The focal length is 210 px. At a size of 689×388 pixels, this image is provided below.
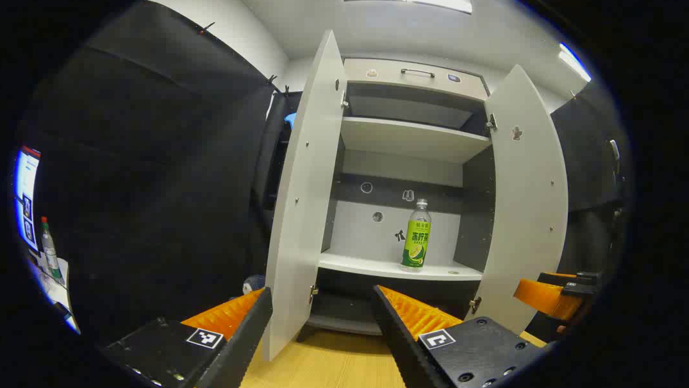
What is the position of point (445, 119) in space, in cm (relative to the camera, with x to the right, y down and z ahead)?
(39.3, -32.1, 66.9)

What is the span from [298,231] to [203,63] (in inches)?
38.24

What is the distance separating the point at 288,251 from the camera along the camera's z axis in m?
0.258

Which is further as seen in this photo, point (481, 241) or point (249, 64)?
point (249, 64)

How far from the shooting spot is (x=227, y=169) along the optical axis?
2.792ft

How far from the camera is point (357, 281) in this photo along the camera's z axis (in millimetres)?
665

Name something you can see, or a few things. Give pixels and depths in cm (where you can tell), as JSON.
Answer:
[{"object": "table", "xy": [325, 370]}, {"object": "bottle", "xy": [416, 234], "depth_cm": 47.5}, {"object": "cabinet", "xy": [408, 75], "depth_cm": 54.4}]

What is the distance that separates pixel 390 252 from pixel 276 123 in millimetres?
1013

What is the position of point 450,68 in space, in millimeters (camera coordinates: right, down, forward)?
(391, -500, 522)

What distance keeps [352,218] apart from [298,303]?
447 millimetres

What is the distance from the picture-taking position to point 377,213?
2.393 feet

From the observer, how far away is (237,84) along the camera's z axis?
2.720 feet

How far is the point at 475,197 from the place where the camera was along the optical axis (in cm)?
58.5

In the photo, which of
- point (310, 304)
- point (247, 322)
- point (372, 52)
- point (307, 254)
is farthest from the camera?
point (372, 52)

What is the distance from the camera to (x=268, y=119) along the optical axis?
112.2 centimetres

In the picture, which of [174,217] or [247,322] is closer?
[247,322]

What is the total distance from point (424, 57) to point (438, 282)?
2.171 m

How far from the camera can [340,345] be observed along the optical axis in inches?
18.32
